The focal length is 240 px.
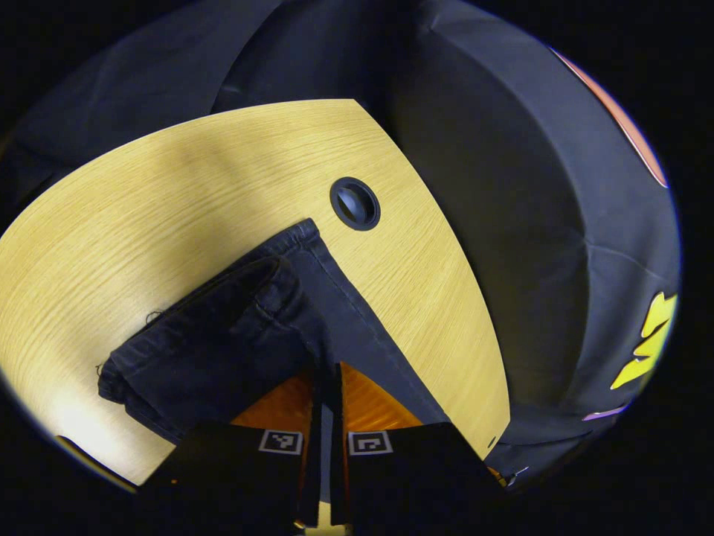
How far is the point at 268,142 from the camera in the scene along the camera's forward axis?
16.4cm

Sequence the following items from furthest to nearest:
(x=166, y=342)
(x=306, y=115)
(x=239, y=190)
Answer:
(x=306, y=115) → (x=239, y=190) → (x=166, y=342)

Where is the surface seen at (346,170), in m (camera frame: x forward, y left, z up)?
(0.213, 0.008, 0.107)

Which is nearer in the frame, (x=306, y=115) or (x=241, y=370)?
(x=241, y=370)

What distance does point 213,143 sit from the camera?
13.3 centimetres

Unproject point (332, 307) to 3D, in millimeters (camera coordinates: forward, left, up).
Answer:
(169, 18, -32)

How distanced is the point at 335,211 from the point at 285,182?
0.164 feet

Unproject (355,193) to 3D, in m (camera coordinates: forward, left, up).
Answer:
(0.215, 0.001, 0.079)

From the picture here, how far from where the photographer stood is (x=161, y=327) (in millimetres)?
95

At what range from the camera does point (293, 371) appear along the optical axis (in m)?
0.137

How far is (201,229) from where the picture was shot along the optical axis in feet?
0.404

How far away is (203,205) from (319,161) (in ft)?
0.375

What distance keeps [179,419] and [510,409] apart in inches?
31.08

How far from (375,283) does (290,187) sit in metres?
0.115

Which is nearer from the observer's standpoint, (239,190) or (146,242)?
(146,242)

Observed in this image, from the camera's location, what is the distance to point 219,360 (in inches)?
4.44

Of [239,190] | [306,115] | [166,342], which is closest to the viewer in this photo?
[166,342]

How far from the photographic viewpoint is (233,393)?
11.0 cm

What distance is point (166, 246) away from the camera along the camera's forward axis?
107 mm

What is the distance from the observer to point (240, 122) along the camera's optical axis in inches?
5.91

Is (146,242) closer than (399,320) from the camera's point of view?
Yes

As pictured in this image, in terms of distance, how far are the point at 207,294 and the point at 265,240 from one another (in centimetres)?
5.6

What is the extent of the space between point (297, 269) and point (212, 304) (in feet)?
0.207
